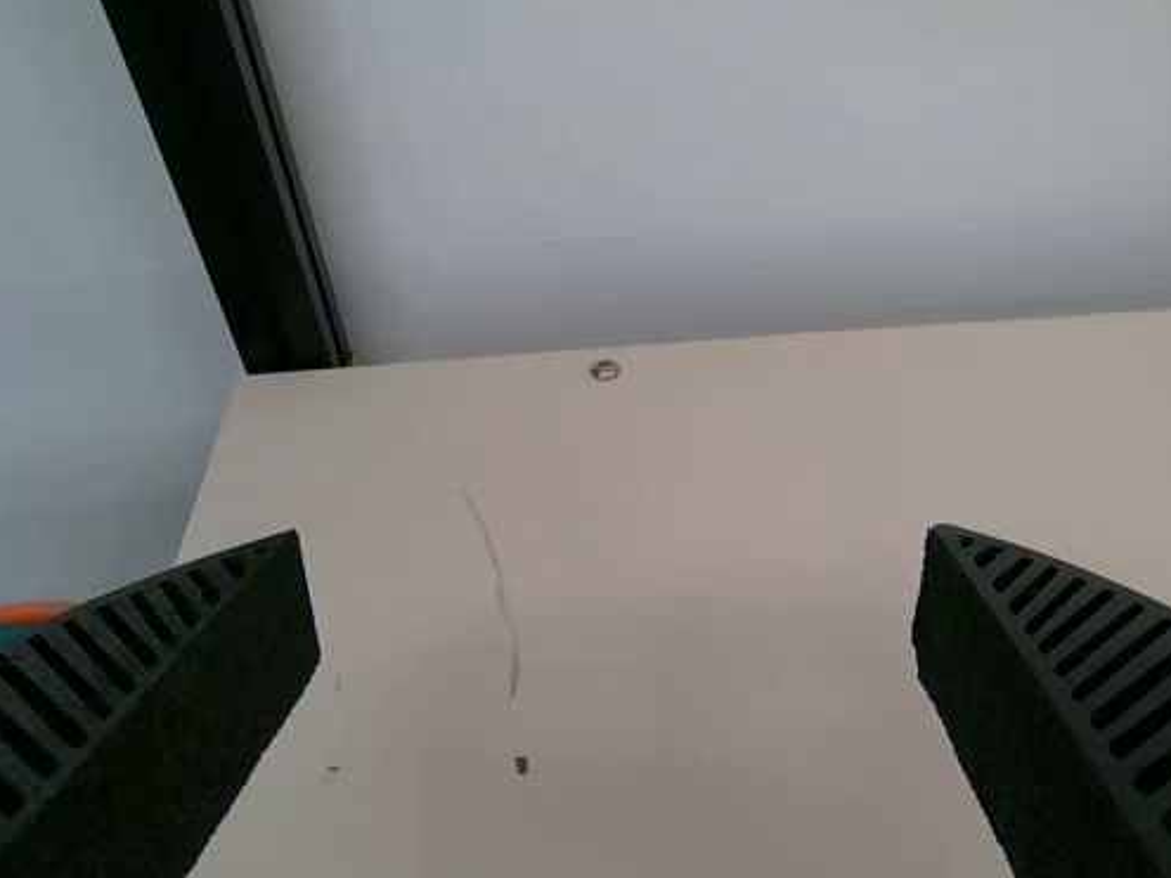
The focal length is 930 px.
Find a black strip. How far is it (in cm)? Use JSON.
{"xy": [192, 50], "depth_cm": 34.4}
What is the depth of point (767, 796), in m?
0.284
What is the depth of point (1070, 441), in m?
0.402
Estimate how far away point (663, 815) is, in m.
0.280
